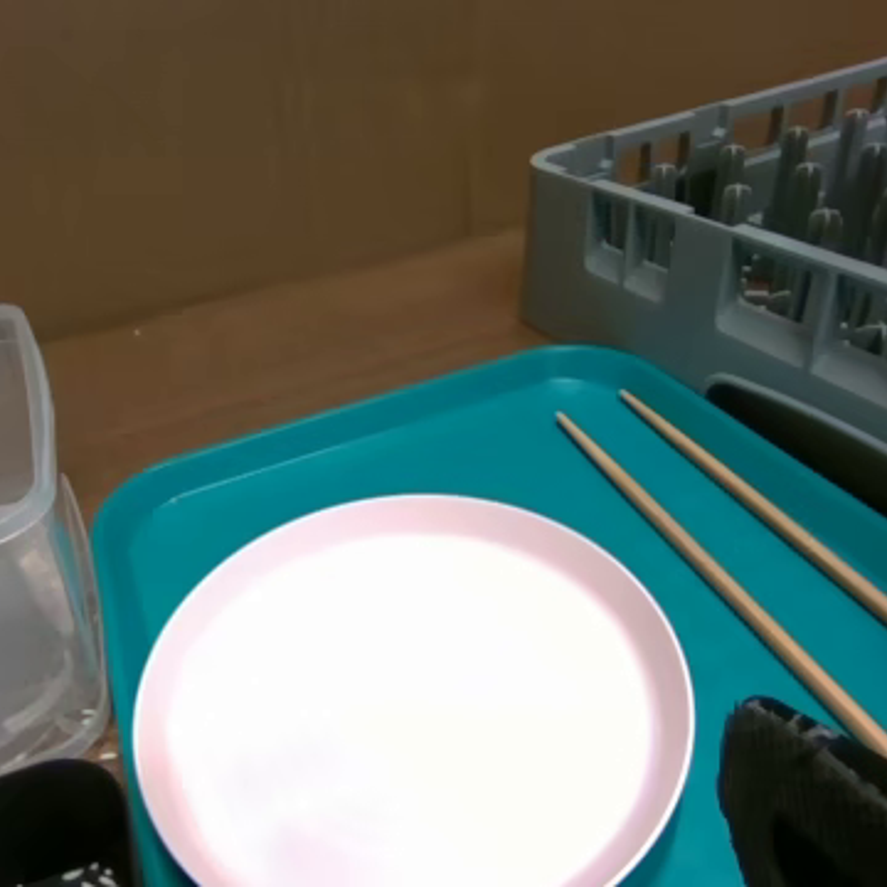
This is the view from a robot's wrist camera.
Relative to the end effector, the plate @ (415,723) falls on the right.
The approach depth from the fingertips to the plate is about 13.6cm.
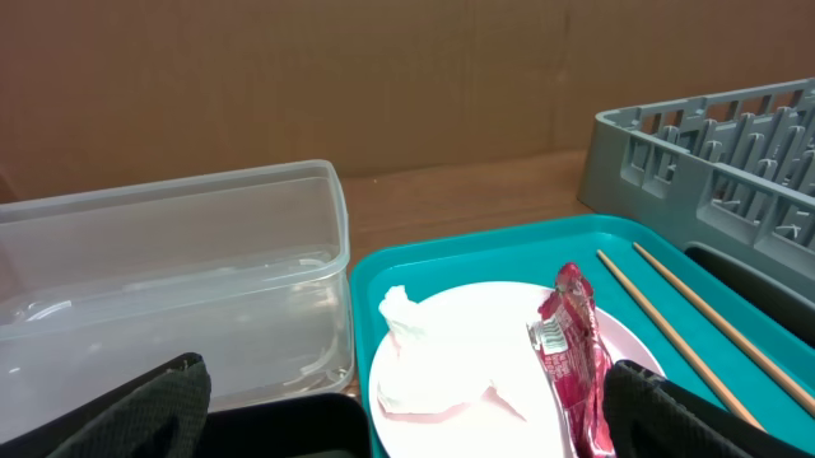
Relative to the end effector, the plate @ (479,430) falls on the right.
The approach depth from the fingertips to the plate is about 10.3cm.
